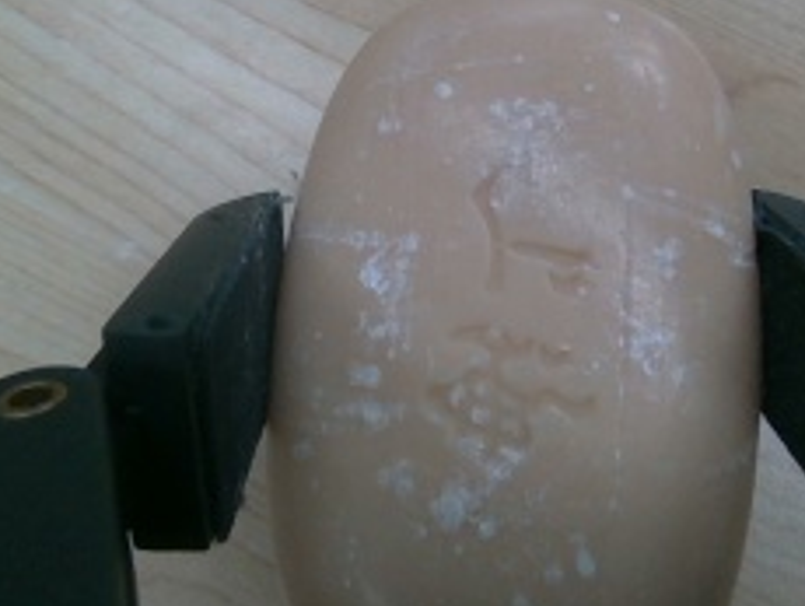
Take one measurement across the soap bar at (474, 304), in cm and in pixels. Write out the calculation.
Real size: about 5.0 cm
Edge pixels: (281, 304), (754, 304)
Apparent size = 754 - 281 = 473 px
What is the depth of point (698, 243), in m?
0.078
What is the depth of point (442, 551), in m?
0.069
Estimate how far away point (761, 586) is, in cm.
11.5
